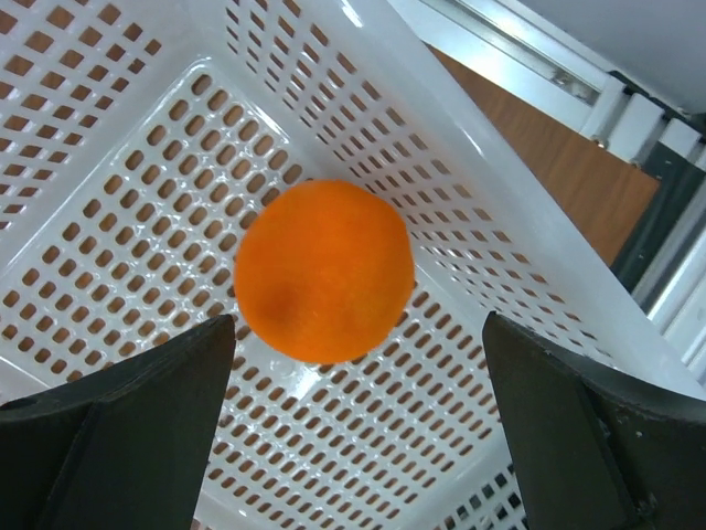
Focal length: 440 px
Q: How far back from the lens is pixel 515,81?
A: I'd estimate 237 millimeters.
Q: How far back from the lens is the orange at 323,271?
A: I'd estimate 163 millimeters.
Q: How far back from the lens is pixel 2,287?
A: I'd estimate 211 millimeters.
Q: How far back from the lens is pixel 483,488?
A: I'd estimate 260 millimeters.
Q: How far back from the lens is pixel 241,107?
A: I'd estimate 203 millimeters.
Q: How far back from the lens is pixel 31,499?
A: I'd estimate 61 millimeters.
